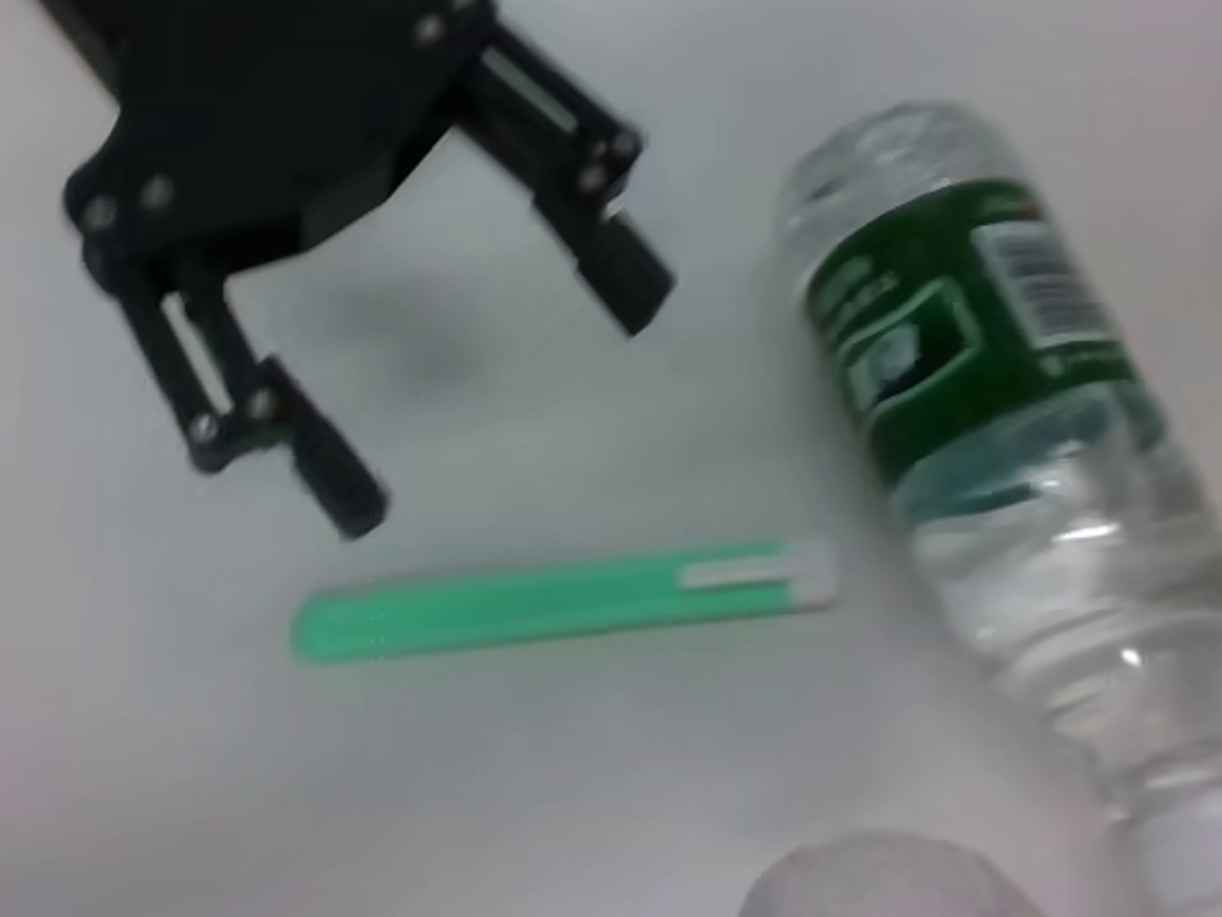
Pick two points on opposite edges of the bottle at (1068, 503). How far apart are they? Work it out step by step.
Actual size ≈ 5.7 cm
Edges: (925, 579), (1178, 447)
Size in pixels = sqrt((1178 - 925)^2 + (579 - 447)^2) = 285 px
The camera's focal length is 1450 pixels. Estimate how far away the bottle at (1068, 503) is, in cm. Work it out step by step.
Distance from the camera = focal length * actual size / size in pixels = 1450 * 5.7 / 285 = 29.0 cm
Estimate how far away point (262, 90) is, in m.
0.248
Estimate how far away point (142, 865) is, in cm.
32.8
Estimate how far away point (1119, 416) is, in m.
0.295
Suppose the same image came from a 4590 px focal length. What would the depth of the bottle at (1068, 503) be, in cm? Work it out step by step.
Distance from the camera = focal length * actual size / size in pixels = 4590 * 5.7 / 285 = 91.8 cm
